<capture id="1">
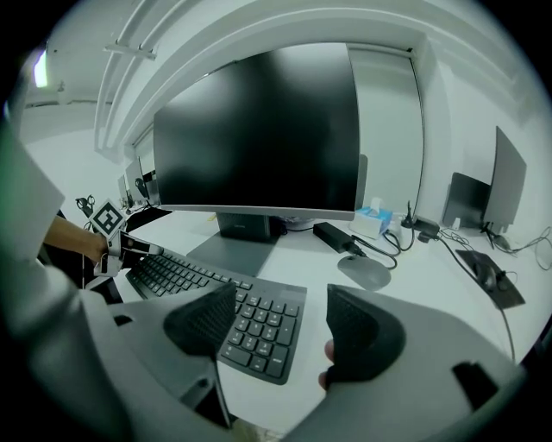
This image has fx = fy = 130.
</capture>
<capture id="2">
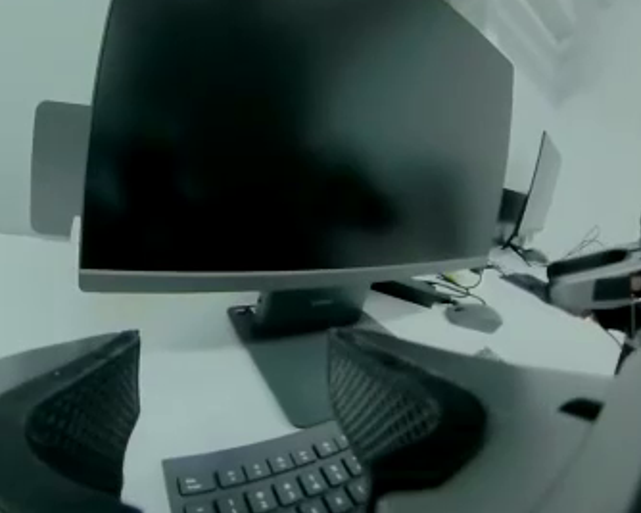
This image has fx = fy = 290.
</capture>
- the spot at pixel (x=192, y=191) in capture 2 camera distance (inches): 7
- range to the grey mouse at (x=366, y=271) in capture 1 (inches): 9
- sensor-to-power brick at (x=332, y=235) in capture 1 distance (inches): 13
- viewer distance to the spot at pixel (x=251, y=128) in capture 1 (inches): 8
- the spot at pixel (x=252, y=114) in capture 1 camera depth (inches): 7
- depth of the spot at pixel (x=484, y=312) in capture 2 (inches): 22
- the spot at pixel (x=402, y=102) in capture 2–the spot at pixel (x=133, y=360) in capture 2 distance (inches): 11
